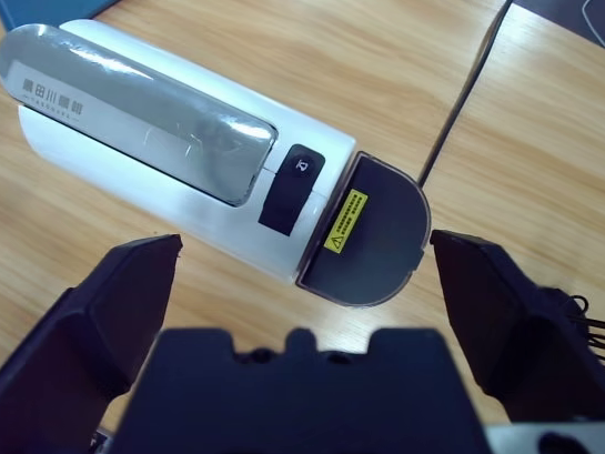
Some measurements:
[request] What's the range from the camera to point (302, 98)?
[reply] It's 16.4 inches away.
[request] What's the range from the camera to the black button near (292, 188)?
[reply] It's 7.1 inches away.
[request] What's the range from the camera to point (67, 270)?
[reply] It's 15.8 inches away.
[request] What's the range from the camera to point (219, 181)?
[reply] It's 7.2 inches away.
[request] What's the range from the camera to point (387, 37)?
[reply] It's 16.6 inches away.
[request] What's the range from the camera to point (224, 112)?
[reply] It's 7.4 inches away.
